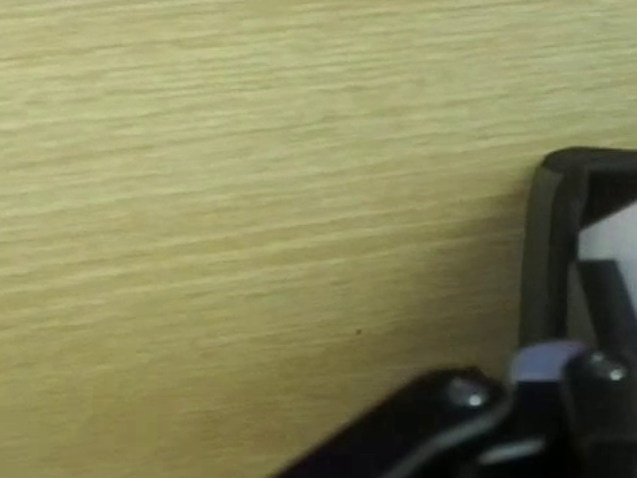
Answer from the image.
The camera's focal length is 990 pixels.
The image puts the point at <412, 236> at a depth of 0.28 m.
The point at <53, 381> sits 0.30 m from the camera.
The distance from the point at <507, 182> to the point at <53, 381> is 0.14 m.
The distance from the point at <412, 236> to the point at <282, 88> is 0.06 m.
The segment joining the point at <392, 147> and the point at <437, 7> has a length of 0.04 m.
